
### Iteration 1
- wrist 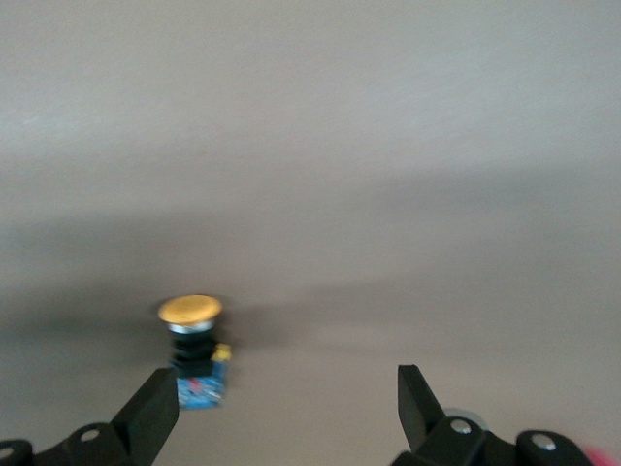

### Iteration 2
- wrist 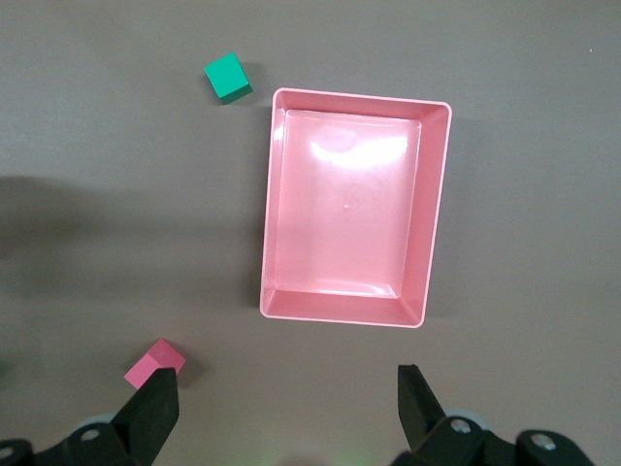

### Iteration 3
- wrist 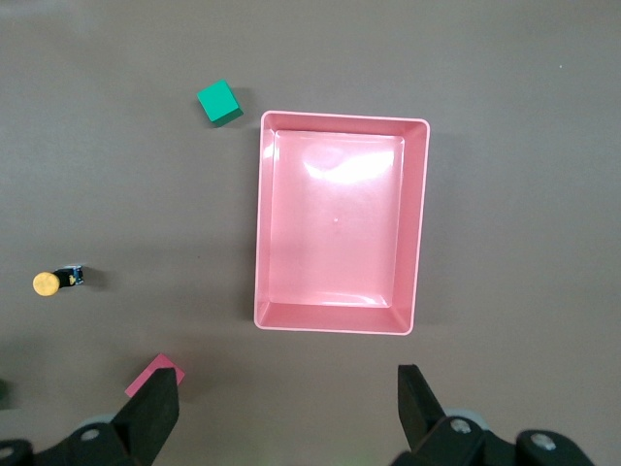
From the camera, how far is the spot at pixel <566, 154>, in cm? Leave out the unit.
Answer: 63.6
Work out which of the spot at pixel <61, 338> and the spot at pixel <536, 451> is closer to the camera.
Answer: spot at pixel <536, 451>
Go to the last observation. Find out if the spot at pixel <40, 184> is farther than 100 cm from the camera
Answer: no
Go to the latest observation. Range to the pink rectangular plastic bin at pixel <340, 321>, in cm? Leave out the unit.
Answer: 60.0
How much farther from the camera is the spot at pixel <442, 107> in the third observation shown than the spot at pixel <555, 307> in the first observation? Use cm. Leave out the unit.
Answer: 31.0
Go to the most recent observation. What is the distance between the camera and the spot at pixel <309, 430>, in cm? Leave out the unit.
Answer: 69.7
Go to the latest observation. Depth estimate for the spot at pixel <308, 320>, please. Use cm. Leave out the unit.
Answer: 60.1
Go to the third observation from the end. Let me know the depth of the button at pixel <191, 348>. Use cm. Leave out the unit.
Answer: 27.7
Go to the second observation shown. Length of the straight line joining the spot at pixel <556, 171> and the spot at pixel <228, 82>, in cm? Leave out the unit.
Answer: 54.2
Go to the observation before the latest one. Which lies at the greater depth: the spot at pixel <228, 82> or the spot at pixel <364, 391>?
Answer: spot at pixel <364, 391>
